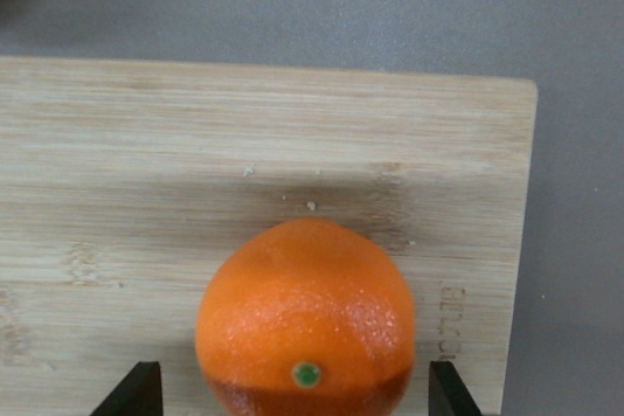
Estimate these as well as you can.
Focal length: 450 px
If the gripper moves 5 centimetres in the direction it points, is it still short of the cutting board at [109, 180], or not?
nope
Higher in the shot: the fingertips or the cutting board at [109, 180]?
the cutting board at [109, 180]
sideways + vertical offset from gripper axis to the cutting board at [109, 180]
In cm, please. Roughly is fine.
8 left, then 7 up
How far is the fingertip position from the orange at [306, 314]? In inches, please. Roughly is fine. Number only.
2
